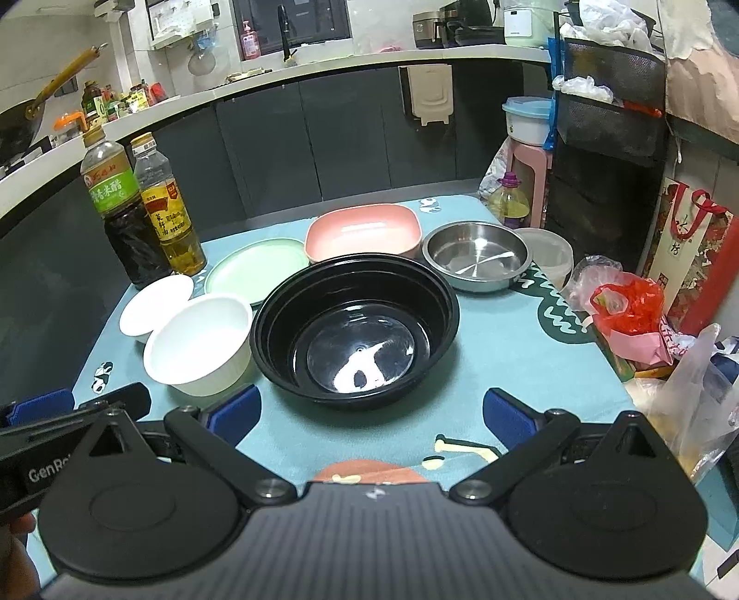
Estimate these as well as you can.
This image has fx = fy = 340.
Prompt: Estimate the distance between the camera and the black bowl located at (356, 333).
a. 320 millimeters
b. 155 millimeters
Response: a

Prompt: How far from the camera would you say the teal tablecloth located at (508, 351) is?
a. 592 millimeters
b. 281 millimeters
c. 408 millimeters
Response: b

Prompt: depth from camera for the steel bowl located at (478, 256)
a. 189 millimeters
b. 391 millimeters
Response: b

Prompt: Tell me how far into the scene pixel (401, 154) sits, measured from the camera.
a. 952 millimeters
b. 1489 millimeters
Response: b

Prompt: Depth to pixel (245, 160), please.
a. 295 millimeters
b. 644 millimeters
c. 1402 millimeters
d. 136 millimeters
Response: c

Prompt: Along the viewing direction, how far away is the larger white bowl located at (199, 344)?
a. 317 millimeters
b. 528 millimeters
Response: a

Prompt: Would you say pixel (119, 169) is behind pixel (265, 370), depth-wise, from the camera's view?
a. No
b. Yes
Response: b

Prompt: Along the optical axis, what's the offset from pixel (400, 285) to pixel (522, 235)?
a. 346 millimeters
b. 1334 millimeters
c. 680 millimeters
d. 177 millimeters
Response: c

